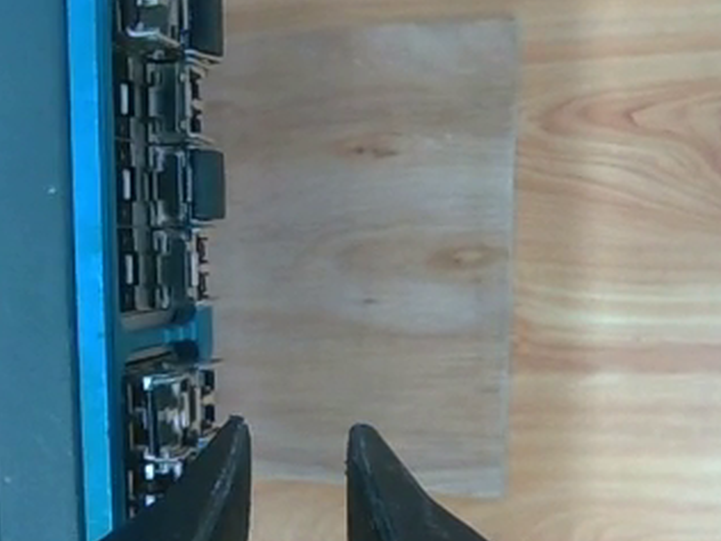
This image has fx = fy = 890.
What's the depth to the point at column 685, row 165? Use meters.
Around 0.409 meters.
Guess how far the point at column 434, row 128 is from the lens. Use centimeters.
Around 42.5 centimeters.
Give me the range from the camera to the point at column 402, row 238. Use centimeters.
Around 43.0 centimeters.
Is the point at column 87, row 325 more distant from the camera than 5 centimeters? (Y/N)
Y.
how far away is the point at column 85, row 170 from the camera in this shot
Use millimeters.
Around 132 millimeters.
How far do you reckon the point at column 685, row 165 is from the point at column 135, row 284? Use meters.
Around 0.323 meters.
